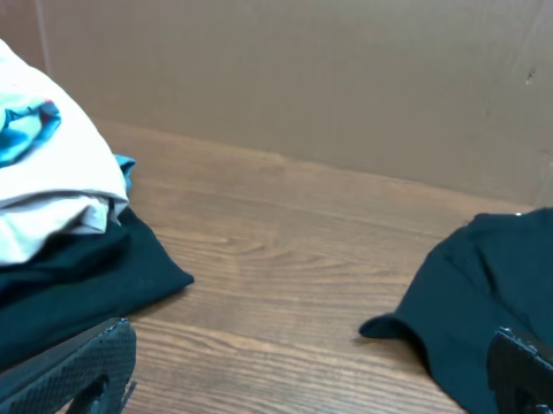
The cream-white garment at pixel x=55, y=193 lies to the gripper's left.
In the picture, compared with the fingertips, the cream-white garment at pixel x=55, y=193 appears higher.
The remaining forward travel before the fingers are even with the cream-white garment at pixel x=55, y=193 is 157 mm.
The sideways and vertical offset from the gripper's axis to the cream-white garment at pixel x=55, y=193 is 174 mm left and 29 mm down.
